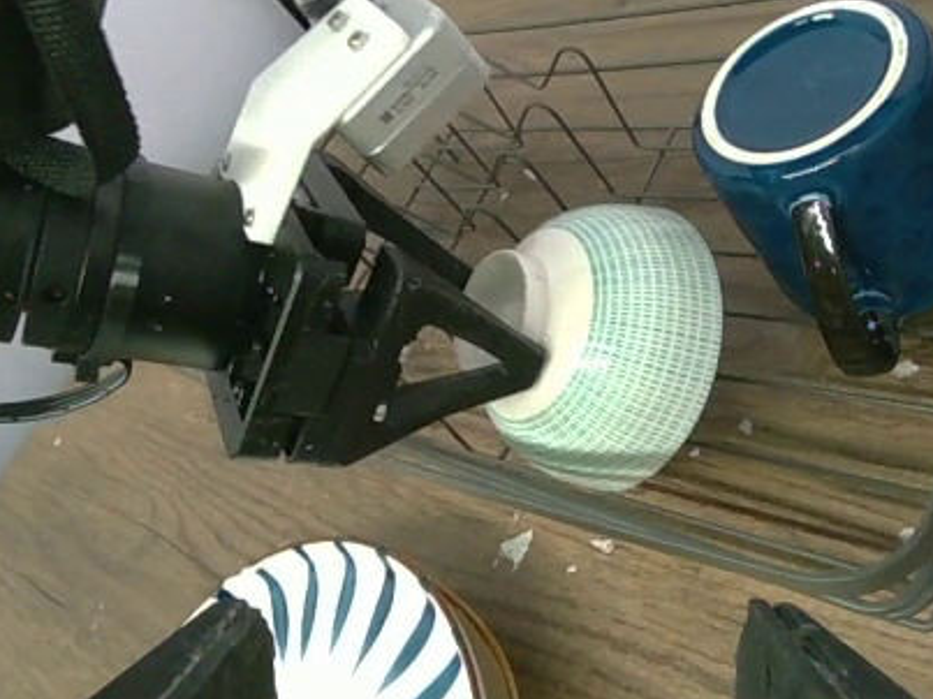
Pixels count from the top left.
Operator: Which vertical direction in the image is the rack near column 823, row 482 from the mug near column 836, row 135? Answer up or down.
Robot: Down
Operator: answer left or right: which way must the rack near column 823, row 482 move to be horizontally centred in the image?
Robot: Left
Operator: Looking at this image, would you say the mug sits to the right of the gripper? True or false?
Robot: True
